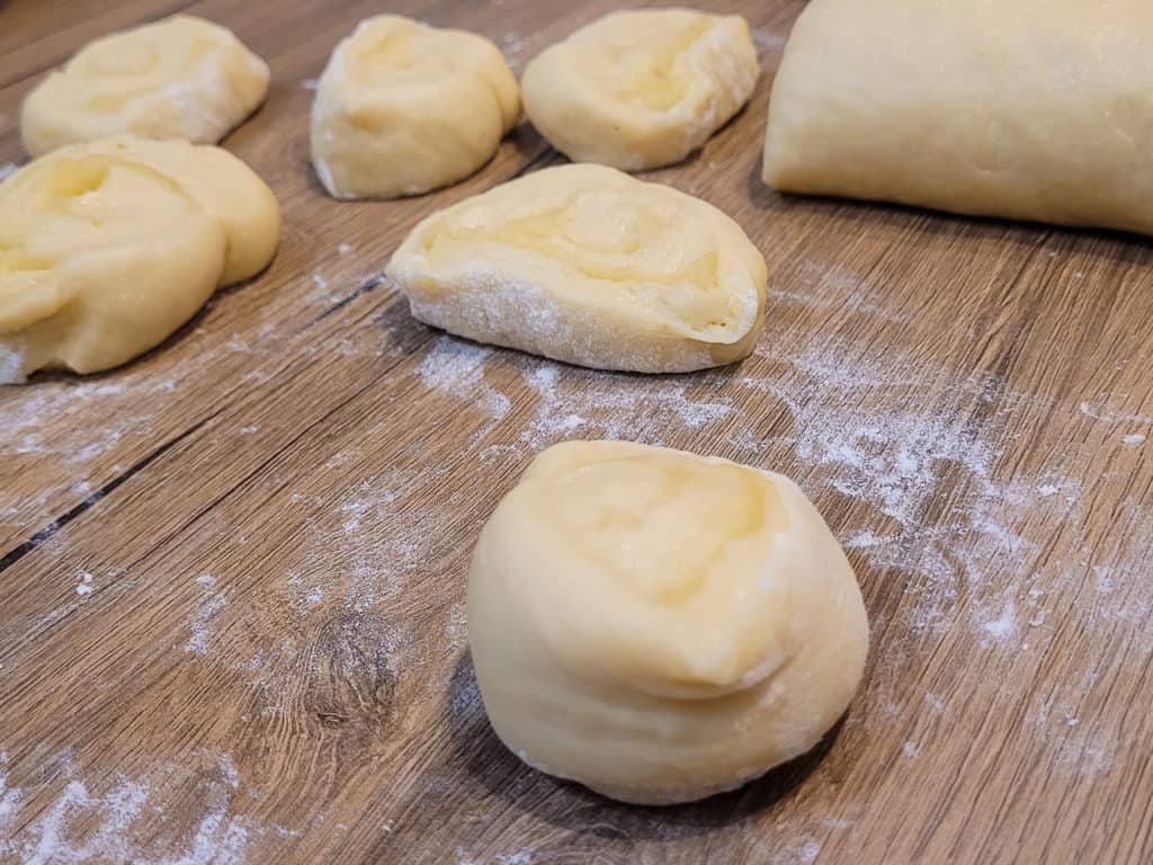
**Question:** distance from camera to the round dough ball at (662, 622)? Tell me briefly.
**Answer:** The round dough ball at (662, 622) sits 0.270m from the camera.

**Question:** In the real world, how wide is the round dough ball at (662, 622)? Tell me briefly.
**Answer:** A grasp on the round dough ball at (662, 622) requires a jaw opening of about 0.067m.

